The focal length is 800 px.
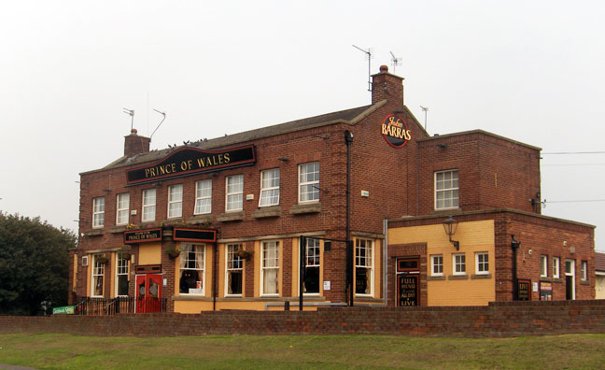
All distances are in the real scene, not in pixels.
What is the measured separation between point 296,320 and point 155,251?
1360cm

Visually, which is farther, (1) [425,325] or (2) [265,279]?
(2) [265,279]

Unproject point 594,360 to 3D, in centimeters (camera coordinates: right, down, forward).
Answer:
(509, 305, 1391)

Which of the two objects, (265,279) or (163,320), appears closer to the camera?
(163,320)

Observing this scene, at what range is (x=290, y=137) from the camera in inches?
1201

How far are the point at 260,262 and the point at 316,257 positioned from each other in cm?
298

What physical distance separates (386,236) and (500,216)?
504 centimetres

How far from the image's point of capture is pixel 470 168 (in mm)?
29594

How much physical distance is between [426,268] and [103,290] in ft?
56.3

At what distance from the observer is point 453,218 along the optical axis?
89.4 feet

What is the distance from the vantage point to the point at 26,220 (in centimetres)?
4562

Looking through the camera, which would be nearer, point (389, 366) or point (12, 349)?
point (389, 366)

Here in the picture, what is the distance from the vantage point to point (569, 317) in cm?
1656

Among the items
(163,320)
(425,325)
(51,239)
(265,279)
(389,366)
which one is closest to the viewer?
(389,366)

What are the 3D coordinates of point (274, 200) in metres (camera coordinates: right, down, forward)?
(-1.11, 0.60, 31.05)

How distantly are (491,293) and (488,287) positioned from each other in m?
0.24

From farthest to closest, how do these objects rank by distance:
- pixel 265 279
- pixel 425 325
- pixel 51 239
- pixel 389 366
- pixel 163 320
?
pixel 51 239
pixel 265 279
pixel 163 320
pixel 425 325
pixel 389 366

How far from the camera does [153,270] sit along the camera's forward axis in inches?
1344

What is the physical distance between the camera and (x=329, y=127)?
2912cm

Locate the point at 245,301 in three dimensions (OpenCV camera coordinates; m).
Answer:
(-2.25, 4.55, 31.28)

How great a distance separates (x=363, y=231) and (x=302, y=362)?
1194 centimetres

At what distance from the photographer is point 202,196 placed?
112 ft

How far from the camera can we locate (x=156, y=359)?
67.5 feet
